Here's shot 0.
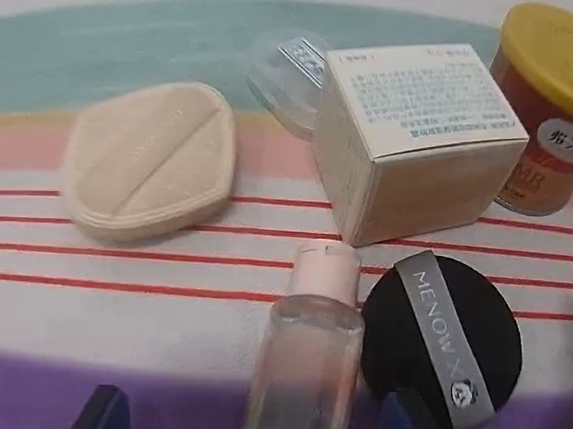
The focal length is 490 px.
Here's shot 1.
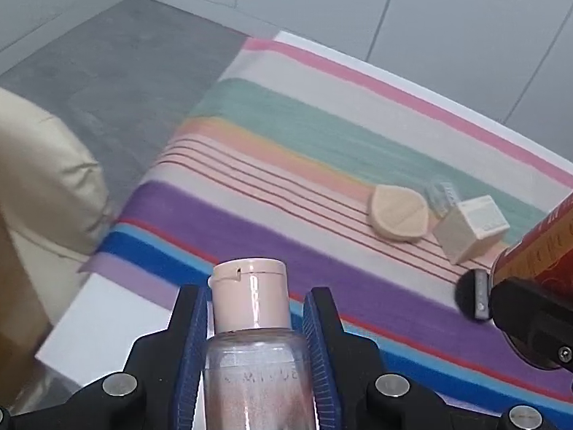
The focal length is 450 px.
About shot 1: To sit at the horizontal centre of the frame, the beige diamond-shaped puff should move left.
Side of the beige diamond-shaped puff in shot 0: left.
